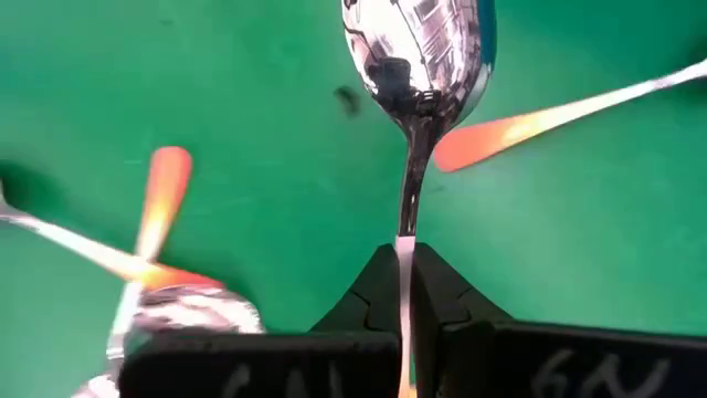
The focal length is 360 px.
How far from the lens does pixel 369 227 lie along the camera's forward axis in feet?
0.59

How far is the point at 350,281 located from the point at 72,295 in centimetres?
14.9

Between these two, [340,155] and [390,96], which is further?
[340,155]

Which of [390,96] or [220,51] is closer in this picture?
[390,96]

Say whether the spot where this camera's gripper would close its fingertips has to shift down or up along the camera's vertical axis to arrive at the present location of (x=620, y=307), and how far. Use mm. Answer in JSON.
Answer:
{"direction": "down", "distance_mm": 33}

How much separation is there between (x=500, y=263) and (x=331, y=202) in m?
0.09

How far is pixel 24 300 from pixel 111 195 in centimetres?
7.4

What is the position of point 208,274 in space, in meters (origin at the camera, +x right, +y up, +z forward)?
(-0.076, -0.038, 0.184)

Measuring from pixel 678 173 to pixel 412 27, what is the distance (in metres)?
0.17

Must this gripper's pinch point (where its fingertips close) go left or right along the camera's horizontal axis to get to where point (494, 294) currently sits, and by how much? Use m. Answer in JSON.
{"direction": "right", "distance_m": 0.057}

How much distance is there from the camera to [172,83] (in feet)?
0.62

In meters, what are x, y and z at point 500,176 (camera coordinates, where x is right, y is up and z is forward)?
(0.072, 0.012, 0.178)

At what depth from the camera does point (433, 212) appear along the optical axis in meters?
0.18

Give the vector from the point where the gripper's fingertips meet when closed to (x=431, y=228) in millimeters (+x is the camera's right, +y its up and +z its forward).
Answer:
(27, 5, 70)

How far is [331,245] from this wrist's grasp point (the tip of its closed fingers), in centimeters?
7.6

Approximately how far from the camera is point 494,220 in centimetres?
17.7

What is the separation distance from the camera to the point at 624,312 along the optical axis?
17.0cm

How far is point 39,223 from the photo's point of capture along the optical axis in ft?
0.60

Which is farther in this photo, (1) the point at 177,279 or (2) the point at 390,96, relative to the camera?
(1) the point at 177,279

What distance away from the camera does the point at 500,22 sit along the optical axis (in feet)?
0.59

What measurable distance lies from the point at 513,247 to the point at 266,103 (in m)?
0.14

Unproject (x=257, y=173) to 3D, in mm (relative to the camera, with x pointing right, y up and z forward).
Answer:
(-51, 14, 185)

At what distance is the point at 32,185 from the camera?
0.19 meters

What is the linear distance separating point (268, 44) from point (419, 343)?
166mm

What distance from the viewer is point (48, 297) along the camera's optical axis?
7.47 inches
